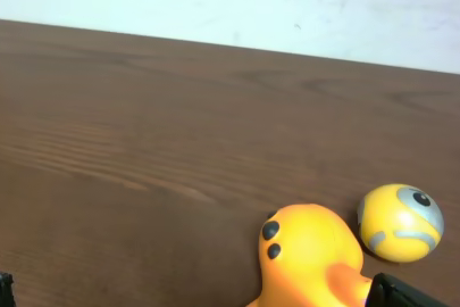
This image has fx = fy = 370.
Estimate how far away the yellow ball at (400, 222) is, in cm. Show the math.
Real size ≈ 5.6 cm
Opposite edges: (400, 184), (400, 262)
Size in the image = 262 - 184 = 78 px
Depth = focal length · real size / size in the image = 370 · 5.6 / 78 = 26.6 cm
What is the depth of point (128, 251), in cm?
28.5
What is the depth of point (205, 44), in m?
0.594
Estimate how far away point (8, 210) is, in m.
0.313
